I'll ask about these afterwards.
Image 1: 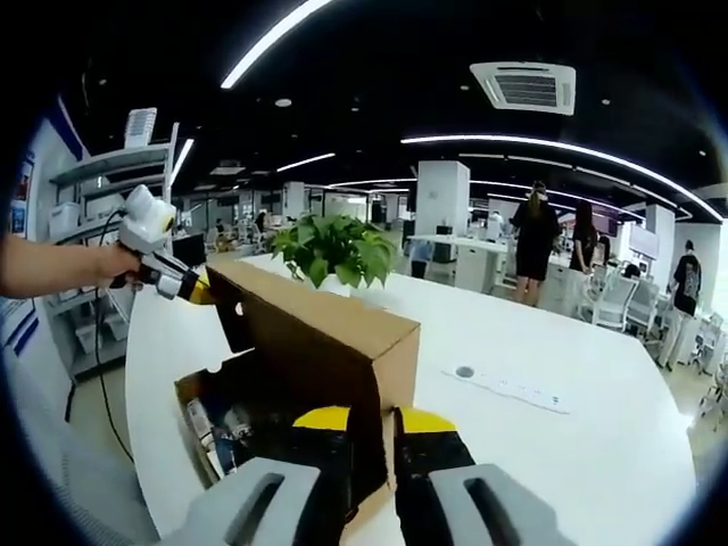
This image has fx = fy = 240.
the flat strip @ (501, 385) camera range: 0.41 m
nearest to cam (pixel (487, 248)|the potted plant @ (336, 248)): the potted plant @ (336, 248)
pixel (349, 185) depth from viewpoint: 5.53 m
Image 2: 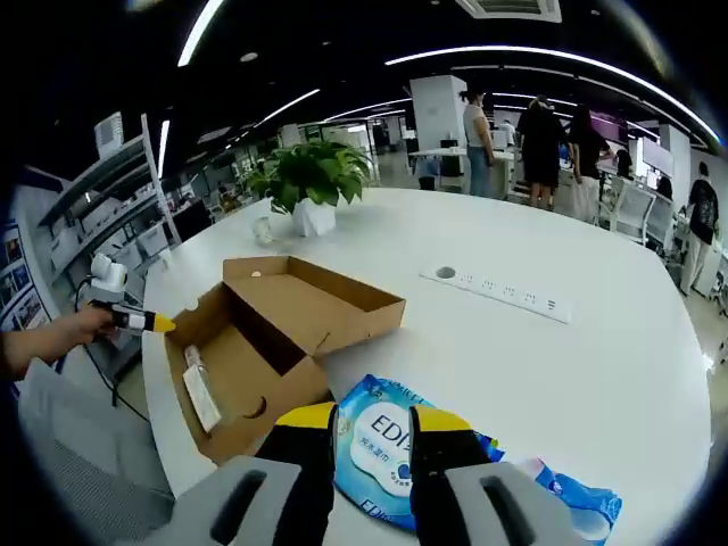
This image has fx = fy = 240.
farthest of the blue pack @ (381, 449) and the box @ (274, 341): the box
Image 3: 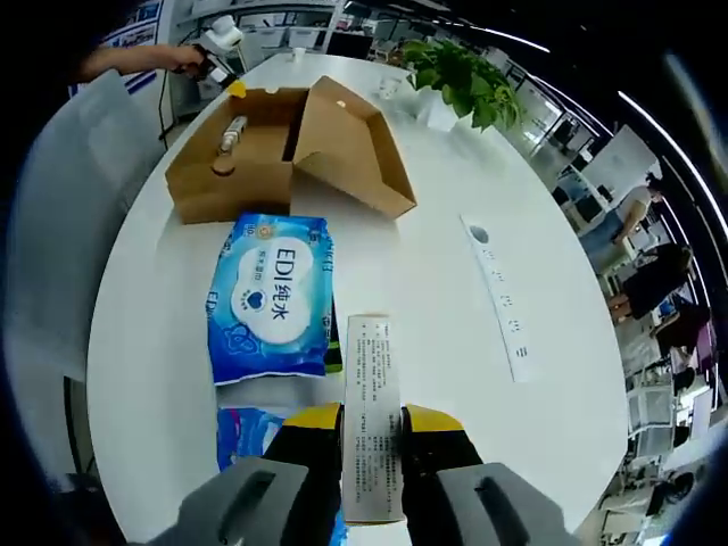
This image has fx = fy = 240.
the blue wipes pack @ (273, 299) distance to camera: 0.20 m
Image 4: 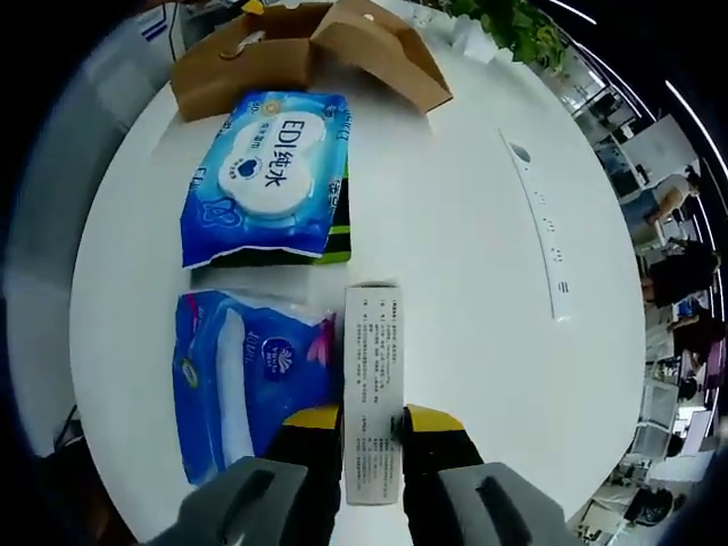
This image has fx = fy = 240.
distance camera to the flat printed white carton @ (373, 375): 0.11 m
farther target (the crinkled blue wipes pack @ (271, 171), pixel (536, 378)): pixel (536, 378)
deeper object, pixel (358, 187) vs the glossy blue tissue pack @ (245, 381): pixel (358, 187)
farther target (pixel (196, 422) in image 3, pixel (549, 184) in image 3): pixel (549, 184) in image 3
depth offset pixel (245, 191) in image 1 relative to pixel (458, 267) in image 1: 2.19 m
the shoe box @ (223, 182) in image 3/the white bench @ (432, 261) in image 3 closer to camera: the shoe box
